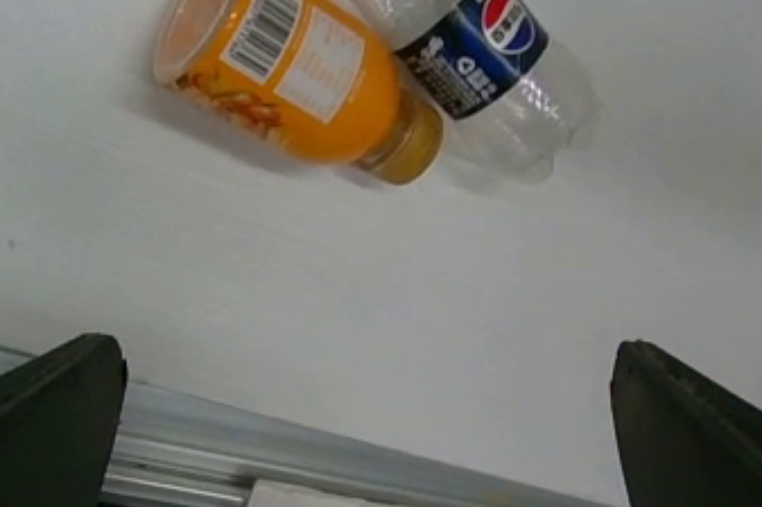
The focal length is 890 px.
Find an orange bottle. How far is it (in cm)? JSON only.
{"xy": [258, 46], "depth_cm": 31.8}
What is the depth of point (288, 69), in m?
0.326
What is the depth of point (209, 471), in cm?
44.4
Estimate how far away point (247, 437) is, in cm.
44.3
